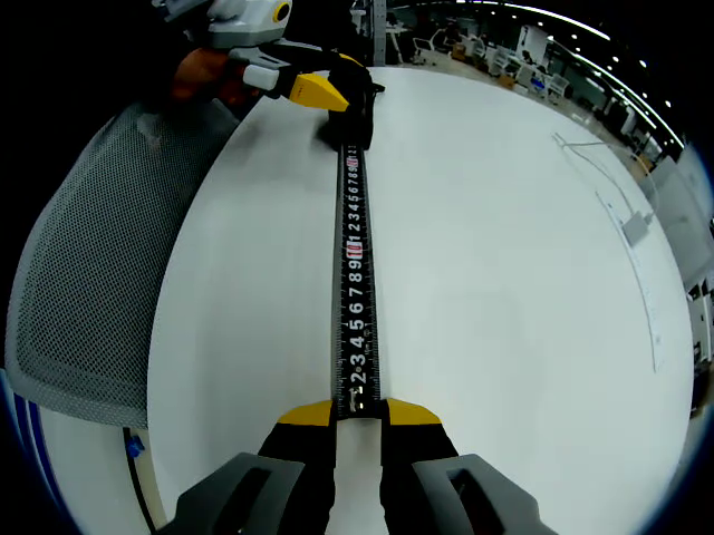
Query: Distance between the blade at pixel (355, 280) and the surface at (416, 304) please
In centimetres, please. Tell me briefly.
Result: approx 4.3 cm
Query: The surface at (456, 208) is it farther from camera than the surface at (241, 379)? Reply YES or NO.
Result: YES.
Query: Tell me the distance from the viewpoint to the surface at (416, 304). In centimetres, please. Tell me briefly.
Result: Roughly 14.5 cm from the viewpoint.
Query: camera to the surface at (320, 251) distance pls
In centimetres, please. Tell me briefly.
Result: 16.3 cm.
